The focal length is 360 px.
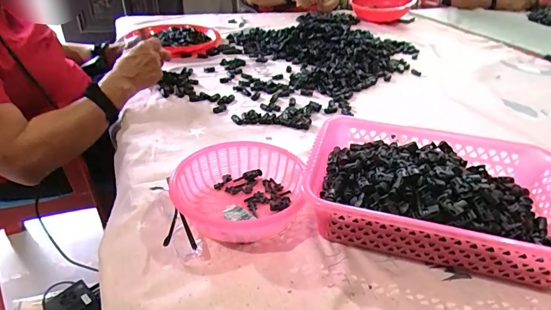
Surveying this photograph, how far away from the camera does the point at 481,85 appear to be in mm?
884

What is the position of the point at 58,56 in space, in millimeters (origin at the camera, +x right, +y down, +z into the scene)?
(-429, -195, 720)

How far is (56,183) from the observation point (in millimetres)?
707

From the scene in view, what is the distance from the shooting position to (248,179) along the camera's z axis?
20.23 inches

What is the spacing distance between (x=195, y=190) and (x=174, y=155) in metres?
0.10

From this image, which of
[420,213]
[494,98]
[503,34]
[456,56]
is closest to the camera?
[420,213]

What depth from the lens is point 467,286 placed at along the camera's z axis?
0.39m

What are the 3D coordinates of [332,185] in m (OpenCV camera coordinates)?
(0.068, 0.037, 0.434)

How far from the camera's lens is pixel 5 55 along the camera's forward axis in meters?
0.58

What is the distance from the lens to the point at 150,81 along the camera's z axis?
2.332 feet

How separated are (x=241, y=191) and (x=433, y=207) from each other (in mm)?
242

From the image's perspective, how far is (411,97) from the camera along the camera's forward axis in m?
0.82

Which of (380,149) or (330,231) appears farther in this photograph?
(380,149)

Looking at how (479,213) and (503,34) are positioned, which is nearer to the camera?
(479,213)

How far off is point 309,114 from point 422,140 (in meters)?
0.23

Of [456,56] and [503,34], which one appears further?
[503,34]

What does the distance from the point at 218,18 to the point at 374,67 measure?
27.23 inches

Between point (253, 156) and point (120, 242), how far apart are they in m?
0.20

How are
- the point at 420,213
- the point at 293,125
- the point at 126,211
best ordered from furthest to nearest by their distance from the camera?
the point at 293,125, the point at 126,211, the point at 420,213

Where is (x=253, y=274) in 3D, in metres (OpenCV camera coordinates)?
(-0.023, 0.127, 0.385)

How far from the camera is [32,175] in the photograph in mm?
584

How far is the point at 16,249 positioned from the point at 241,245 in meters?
1.02

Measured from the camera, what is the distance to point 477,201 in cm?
38.9
